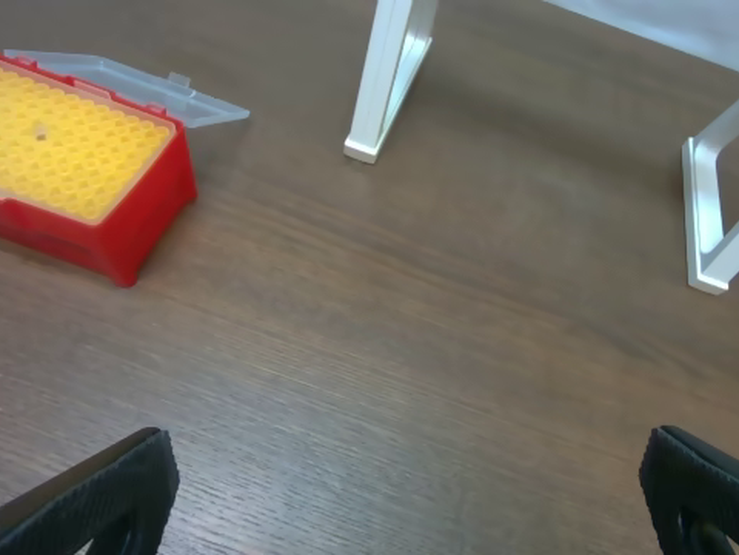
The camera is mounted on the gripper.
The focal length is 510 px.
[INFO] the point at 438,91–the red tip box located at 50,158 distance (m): 0.30
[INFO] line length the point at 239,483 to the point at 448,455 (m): 0.11
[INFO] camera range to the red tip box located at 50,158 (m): 0.28
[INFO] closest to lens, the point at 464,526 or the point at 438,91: point at 464,526
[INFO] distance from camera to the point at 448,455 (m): 0.28
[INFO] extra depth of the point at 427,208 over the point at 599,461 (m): 0.08
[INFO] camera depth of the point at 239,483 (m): 0.26
